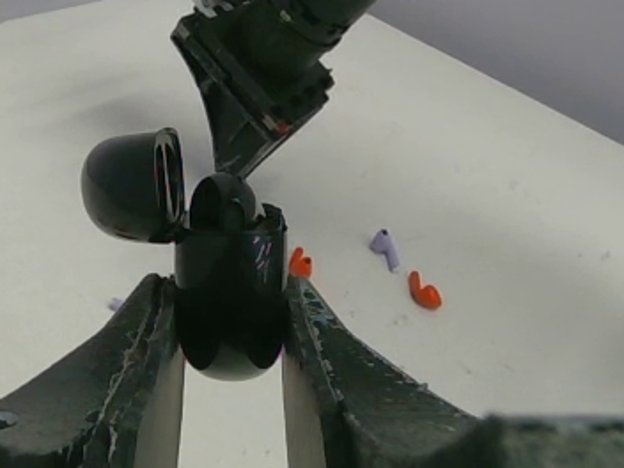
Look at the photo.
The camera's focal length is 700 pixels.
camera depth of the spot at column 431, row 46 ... 0.848 m
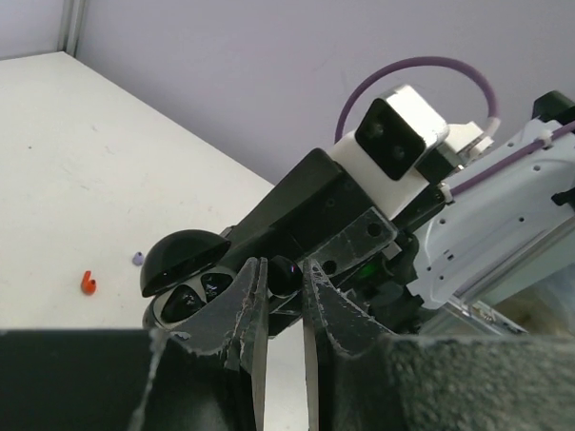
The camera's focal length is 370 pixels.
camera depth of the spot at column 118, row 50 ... 0.762 m
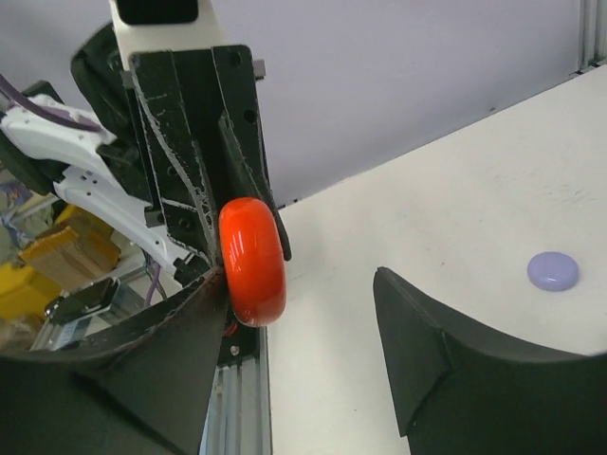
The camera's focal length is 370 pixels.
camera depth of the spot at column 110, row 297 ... 0.801 m
